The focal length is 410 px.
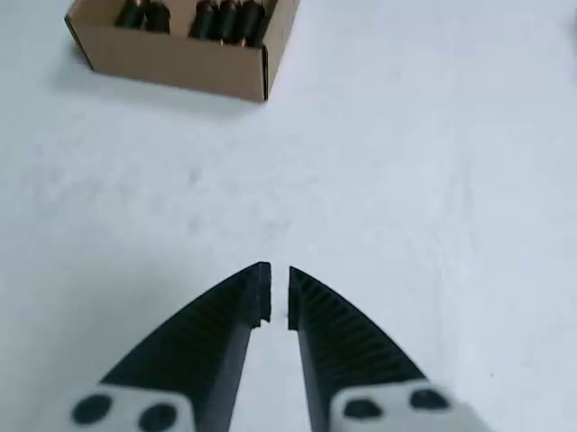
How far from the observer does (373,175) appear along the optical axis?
0.287 metres

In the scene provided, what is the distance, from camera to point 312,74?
0.330 meters

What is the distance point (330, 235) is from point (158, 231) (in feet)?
0.372

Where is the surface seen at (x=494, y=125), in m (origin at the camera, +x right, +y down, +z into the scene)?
(0.148, -0.068, 0.305)

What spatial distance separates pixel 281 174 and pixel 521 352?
185 mm

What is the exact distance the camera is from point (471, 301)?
24.9cm

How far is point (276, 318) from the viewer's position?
0.799 feet

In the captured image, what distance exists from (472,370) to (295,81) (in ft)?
0.789

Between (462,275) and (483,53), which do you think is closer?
(462,275)

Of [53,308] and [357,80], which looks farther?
[357,80]

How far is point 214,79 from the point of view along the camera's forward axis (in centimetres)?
32.1

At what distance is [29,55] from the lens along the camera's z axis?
336 millimetres

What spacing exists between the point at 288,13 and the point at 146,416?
331mm

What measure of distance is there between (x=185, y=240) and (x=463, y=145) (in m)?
0.209

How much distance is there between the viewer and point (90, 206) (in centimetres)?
27.5

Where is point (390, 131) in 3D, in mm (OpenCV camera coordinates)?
(71, -63, 303)

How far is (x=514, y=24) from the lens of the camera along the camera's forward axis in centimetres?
34.9

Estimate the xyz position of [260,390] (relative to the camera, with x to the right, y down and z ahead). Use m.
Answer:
(-0.020, 0.096, 0.225)

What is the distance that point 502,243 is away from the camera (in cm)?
26.5

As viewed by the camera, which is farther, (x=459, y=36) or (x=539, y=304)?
(x=459, y=36)

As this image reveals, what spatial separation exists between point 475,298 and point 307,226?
0.370 ft
